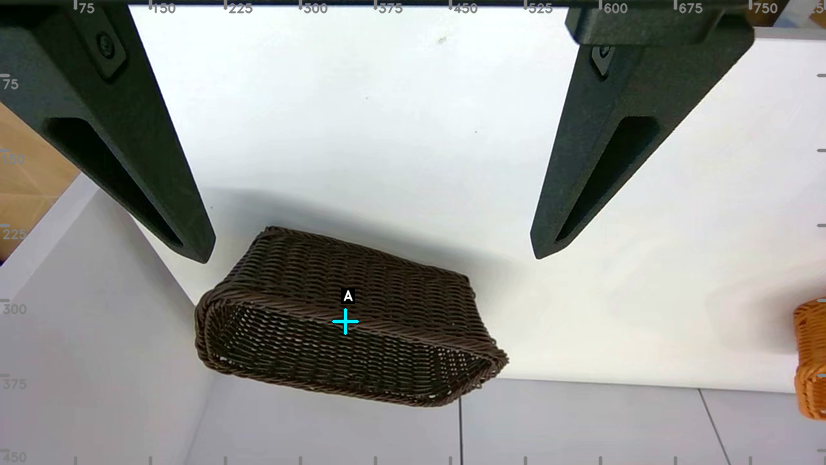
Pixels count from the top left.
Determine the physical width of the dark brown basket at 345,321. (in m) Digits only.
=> 0.263
